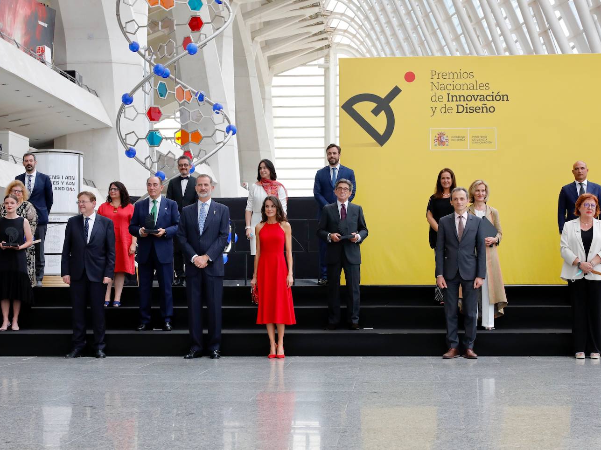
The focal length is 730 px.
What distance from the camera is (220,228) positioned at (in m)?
7.60

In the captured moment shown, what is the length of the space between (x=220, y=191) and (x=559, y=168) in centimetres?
2082

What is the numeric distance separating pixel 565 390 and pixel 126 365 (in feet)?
13.2

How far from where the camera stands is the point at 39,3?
19.9 m

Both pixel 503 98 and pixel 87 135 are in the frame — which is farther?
pixel 87 135

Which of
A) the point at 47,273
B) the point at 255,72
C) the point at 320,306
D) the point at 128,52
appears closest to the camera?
the point at 320,306

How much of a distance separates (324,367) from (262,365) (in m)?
0.61

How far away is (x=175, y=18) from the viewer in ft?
83.7

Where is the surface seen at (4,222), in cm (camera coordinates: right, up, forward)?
(-337, 2, 826)

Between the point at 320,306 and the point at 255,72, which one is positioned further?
the point at 255,72

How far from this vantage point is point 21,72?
53.4ft

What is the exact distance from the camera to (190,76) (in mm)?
27240

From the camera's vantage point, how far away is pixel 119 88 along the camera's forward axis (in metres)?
20.7

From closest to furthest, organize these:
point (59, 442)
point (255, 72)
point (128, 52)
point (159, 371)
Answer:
point (59, 442) → point (159, 371) → point (128, 52) → point (255, 72)

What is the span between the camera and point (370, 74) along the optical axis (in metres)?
9.66

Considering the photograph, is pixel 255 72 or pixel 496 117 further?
pixel 255 72

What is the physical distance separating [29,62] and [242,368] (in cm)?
1286

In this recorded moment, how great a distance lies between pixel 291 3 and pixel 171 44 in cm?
3387

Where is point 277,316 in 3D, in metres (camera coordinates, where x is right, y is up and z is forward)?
(-0.23, -0.94, 7.46)

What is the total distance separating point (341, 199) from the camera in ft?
26.9

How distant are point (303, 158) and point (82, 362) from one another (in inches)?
2241

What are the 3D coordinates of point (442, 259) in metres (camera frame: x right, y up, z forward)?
(1.47, -0.36, 7.52)

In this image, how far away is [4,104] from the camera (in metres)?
18.5
